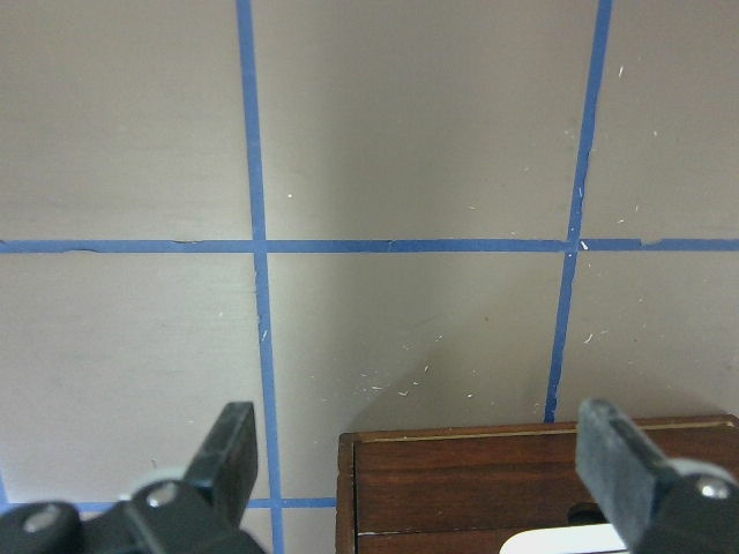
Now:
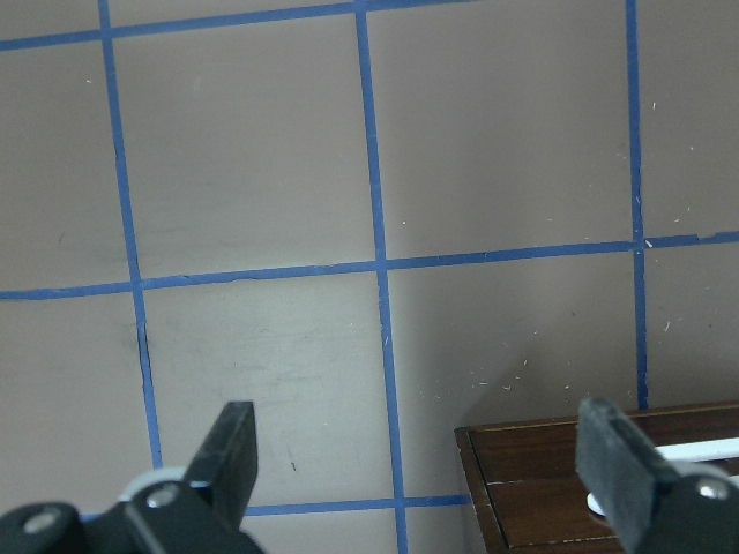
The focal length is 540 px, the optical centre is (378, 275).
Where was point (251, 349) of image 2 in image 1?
[94, 335]
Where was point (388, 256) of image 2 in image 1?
[269, 236]
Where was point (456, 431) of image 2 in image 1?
[341, 438]
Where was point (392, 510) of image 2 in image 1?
[267, 510]
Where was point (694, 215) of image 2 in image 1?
[642, 215]
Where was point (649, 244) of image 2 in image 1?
[584, 245]
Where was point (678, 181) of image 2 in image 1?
[631, 173]
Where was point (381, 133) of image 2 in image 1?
[264, 73]
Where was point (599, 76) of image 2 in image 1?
[558, 26]
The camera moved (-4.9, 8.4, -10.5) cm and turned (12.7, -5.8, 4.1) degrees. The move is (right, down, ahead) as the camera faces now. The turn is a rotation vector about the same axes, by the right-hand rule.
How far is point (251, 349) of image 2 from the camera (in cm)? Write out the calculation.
In image 1: (94, 335)
Lens distortion: small
Without the rotation = (94, 335) rotated by (-12.7, 5.8, -4.1) degrees = (157, 474)
Parallax in y = 474 - 349 = 125 px
Pixels from centre = 474 - 275 = 199 px
Depth = (focal length · move down - pixels from centre · move ahead) / parallax = (540 · 8.4 - 199 · (-10.5)) / 125 = (4536 - (-2089.5)) / 125 = 6625.5 / 125 = 53.0 cm
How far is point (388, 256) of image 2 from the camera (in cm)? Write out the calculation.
In image 1: (269, 236)
Lens distortion: small
Without the rotation = (269, 236) rotated by (-12.7, 5.8, -4.1) degrees = (326, 362)
Parallax in y = 362 - 256 = 106 px
Pixels from centre = 362 - 275 = 87 px
Depth = (focal length · move down - pixels from centre · move ahead) / parallax = (540 · 8.4 - 87 · (-10.5)) / 106 = (4536 - (-913.5)) / 106 = 5449.5 / 106 = 51.4 cm
